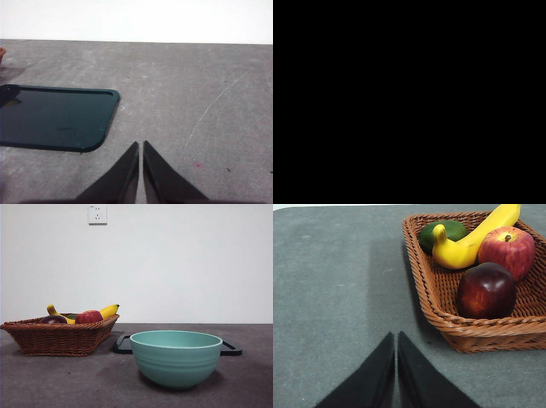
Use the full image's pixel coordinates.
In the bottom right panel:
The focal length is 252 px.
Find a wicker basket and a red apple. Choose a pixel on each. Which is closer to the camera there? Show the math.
Wicker basket: at (503, 328), depth ≈ 21.0 cm
Red apple: at (507, 251), depth ≈ 31.2 cm
Compare the depths: 21.0 < 31.2
Closer: wicker basket
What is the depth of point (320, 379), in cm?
23.9
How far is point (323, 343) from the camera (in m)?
0.28
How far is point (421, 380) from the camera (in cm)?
7.9
